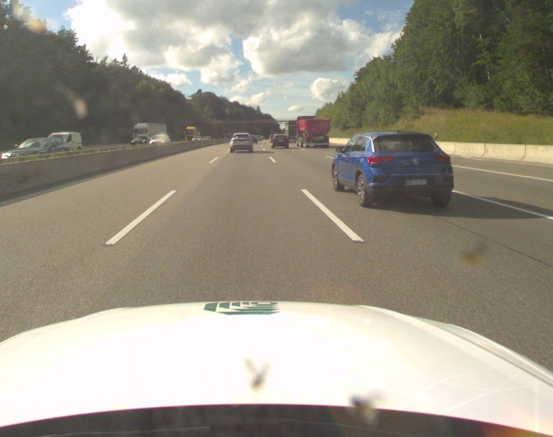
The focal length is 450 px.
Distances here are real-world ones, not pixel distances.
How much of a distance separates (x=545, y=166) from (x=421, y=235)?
15.3m

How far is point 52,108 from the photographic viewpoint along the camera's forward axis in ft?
238

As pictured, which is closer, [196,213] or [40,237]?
[40,237]

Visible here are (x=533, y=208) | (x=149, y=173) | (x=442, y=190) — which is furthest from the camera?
(x=149, y=173)

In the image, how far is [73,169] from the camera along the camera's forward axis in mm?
15913

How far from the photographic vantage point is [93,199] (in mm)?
10532

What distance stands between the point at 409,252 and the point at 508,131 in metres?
30.2

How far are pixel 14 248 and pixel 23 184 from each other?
23.6ft

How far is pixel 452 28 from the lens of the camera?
56707 millimetres

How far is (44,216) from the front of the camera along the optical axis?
8298 mm

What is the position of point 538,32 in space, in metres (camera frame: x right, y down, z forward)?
(25.07, -17.74, 43.45)

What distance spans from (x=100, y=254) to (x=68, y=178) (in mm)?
10786

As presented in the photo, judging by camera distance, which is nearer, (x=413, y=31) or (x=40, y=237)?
(x=40, y=237)

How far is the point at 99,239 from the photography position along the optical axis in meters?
6.54

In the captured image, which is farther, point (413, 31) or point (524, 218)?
point (413, 31)

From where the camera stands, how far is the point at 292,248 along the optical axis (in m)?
6.08

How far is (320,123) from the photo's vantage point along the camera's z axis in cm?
4499

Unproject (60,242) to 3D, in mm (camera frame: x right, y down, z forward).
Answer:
(-3171, 340, 6464)

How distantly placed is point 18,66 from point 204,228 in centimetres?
7587

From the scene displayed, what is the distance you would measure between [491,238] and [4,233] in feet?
23.9

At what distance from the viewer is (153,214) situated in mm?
8504

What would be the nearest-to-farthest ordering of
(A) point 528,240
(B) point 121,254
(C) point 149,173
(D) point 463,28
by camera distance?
1. (B) point 121,254
2. (A) point 528,240
3. (C) point 149,173
4. (D) point 463,28

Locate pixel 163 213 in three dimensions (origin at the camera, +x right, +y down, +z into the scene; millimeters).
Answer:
(-2217, -97, 8639)
